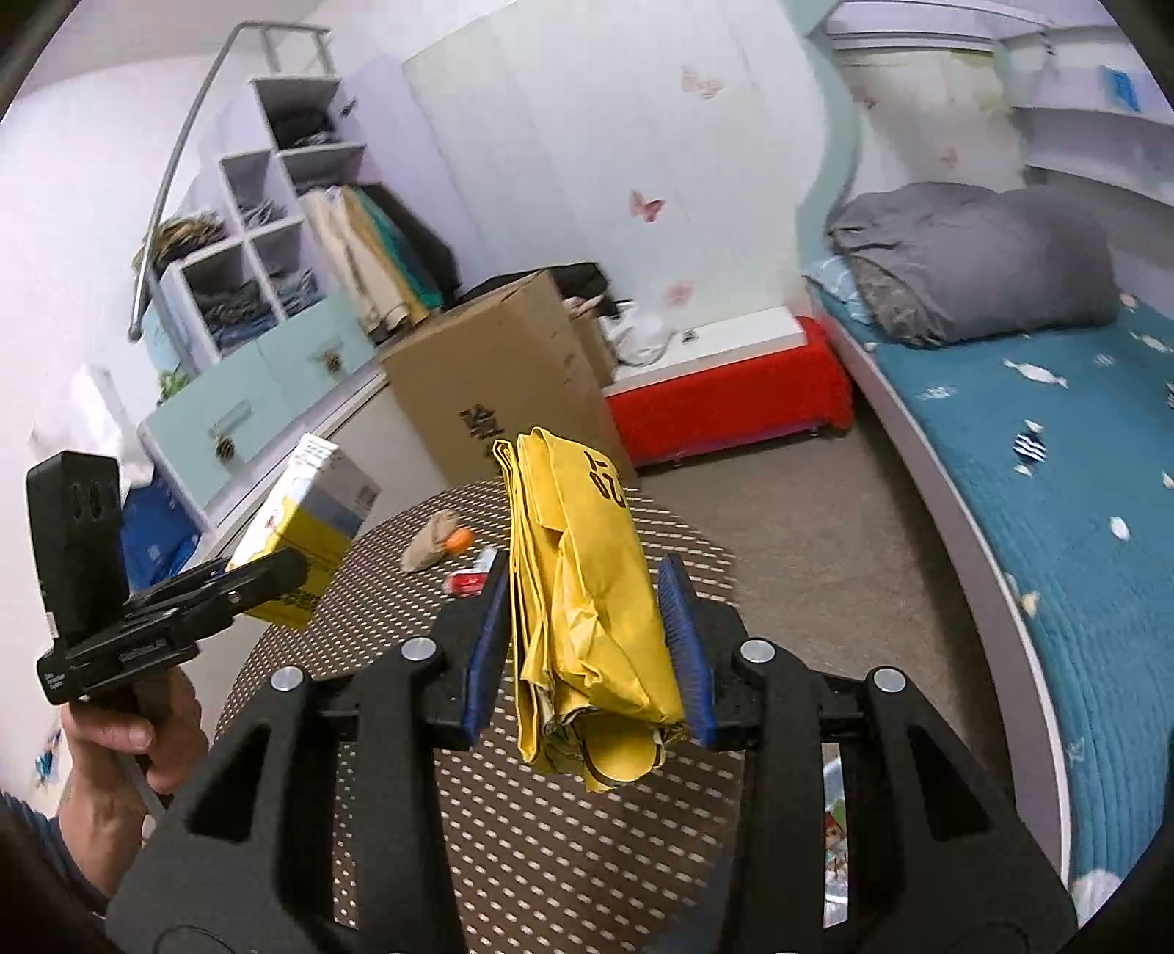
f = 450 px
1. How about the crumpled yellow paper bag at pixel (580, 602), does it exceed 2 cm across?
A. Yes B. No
A.
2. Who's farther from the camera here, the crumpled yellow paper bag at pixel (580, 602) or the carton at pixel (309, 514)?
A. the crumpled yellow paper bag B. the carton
B.
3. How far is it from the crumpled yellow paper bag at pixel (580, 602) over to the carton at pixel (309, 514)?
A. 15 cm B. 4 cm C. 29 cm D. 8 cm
A.
